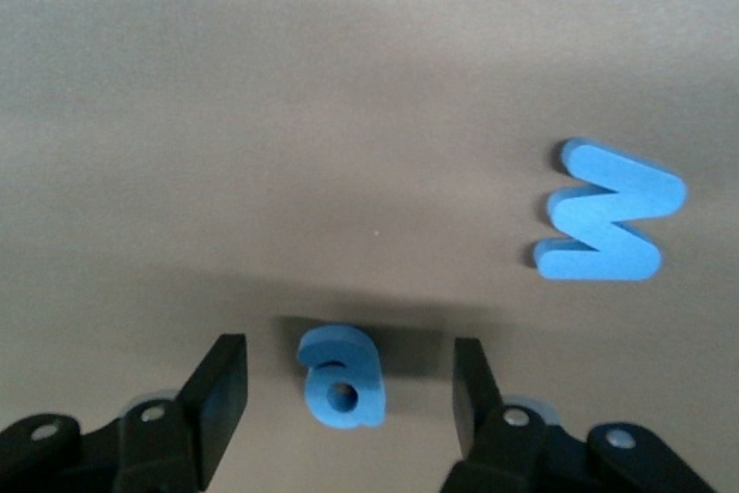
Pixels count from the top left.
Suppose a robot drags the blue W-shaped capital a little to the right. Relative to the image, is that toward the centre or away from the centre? away from the centre
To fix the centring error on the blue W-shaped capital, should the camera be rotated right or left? right
